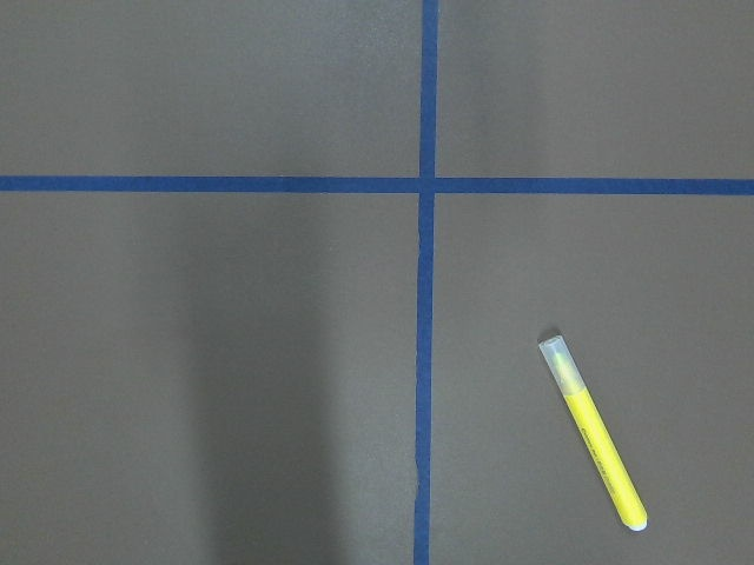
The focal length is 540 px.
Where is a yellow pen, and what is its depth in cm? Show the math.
Position in the image: (616, 479)
Opposite edges: (549, 339), (640, 530)
Apparent span = √((640 − 549)² + (530 − 339)²) = 212 px
Actual span ≈ 13.7 cm
Distance from the camera = focal length × actual span ÷ apparent span = 540 × 13.7 ÷ 212 = 34.9 cm
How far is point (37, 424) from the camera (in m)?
0.364
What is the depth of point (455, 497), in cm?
36.0
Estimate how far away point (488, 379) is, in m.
0.356
